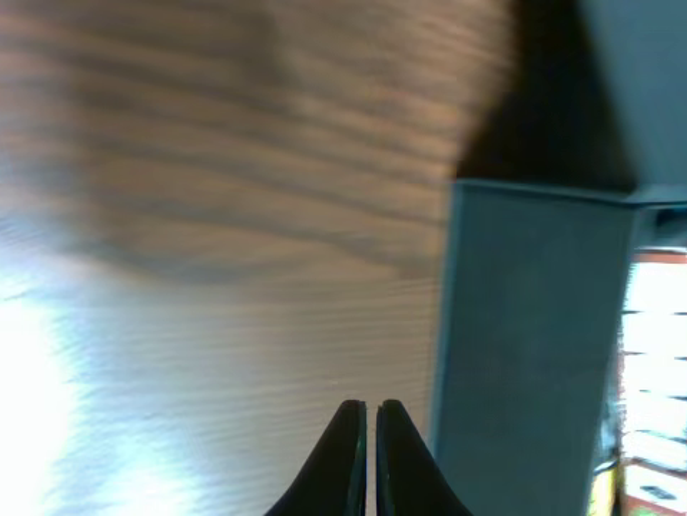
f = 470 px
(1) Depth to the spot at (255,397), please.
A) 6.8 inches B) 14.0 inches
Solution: A) 6.8 inches
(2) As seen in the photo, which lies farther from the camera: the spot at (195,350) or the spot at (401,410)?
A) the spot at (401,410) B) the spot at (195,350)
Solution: B) the spot at (195,350)
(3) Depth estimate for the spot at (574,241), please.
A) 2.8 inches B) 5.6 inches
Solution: B) 5.6 inches
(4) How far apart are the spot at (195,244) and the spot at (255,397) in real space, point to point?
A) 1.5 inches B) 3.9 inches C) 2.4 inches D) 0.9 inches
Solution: C) 2.4 inches
